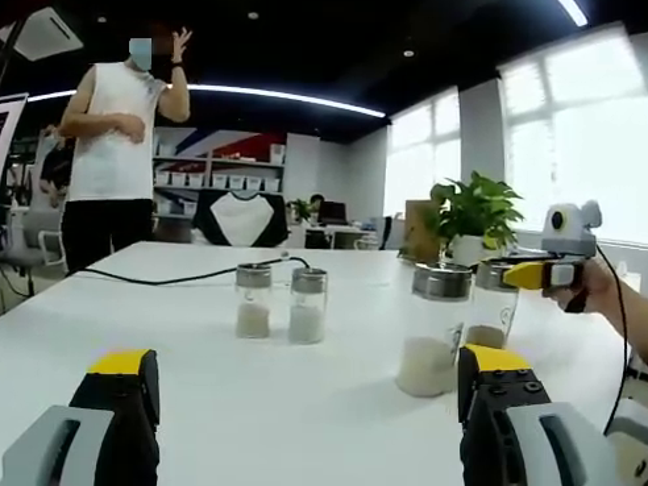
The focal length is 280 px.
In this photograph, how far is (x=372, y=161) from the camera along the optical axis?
4.775 meters

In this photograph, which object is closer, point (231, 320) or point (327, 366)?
point (327, 366)

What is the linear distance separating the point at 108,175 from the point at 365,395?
1.114 metres

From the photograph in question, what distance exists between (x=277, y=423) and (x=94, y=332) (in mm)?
254

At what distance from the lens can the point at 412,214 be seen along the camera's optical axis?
1.092m

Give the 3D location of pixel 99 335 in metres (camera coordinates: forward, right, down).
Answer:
(0.238, -0.267, 0.116)

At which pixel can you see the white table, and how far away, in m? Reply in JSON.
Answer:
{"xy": [275, 405], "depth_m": 0.204}

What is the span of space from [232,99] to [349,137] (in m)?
2.438

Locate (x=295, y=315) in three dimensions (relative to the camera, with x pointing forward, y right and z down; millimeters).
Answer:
(327, -34, 88)

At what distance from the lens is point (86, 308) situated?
0.290 metres

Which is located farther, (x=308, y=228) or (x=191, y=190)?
(x=191, y=190)

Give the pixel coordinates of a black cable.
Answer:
[154, 283]

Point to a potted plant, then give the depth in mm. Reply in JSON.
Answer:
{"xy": [477, 214], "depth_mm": 847}

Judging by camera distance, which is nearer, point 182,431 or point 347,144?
point 182,431

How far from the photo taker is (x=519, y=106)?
6.567 ft

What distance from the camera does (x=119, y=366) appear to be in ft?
0.255

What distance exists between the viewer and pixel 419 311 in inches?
8.94

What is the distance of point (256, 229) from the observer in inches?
52.40

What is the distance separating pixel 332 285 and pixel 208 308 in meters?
0.313

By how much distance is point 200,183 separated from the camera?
15.147ft
